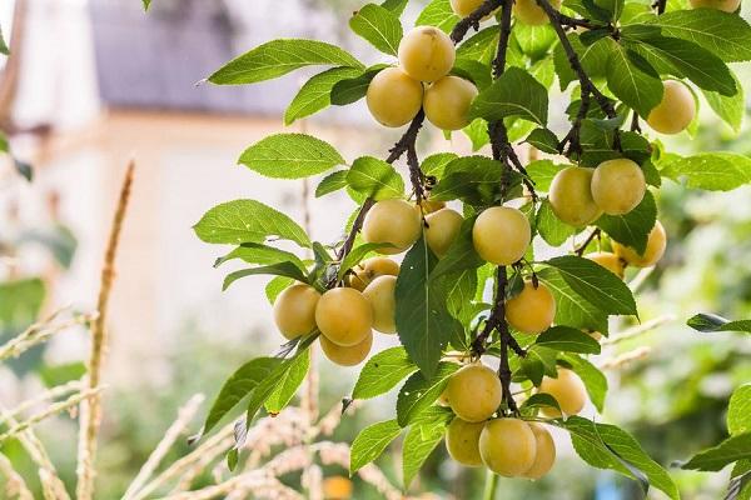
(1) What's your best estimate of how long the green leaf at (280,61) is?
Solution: 6.8 centimetres
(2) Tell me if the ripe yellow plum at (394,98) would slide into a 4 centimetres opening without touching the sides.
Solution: yep
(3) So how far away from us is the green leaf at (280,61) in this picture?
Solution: 75.9 centimetres
